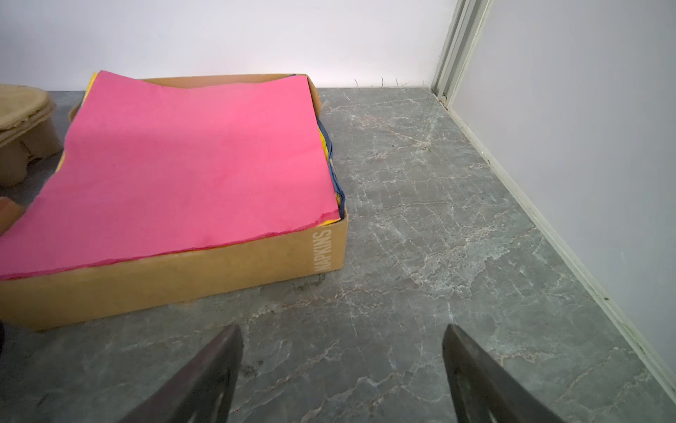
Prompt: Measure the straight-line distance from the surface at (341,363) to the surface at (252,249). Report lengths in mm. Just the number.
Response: 88

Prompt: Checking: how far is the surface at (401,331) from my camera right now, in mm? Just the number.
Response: 164

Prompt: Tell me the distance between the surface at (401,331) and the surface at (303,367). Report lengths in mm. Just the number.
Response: 69

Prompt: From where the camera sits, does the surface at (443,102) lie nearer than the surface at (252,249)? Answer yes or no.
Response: no

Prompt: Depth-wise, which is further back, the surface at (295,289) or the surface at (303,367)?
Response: surface at (295,289)

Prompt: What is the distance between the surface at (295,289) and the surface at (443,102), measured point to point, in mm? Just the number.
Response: 418

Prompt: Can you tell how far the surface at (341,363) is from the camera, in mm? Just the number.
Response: 151

